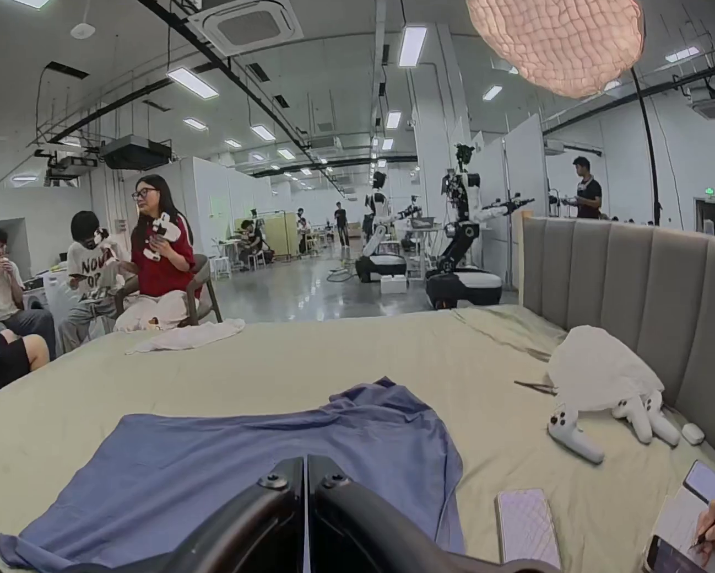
### Next: depth of the point at x=109, y=90 minus depth of the point at x=148, y=399.
[a] 4.02 m [b] 7.81 m
a

### What depth does the camera see the point at x=182, y=143 at?
[a] 13.70 m [b] 27.66 m [c] 6.78 m [d] 55.87 m
c

### distance from camera to the point at x=512, y=332?
[a] 0.24 m [b] 0.47 m [c] 0.12 m [d] 0.91 m
d

### Between the point at x=474, y=269 and the point at x=299, y=75, what's closest to the camera?
[a] the point at x=474, y=269 [b] the point at x=299, y=75
a

### Looking at this photo, what's the depth of the point at x=500, y=119?
[a] 6.89 m [b] 3.14 m
a

### What is the distance between the point at x=109, y=90 and the point at x=474, y=269, measured point to point?
[a] 7.96 m [b] 13.71 m
a

### Quick check: how far is the point at x=512, y=332 from the point at x=500, y=119?
[a] 8.10 m [b] 11.36 m
a

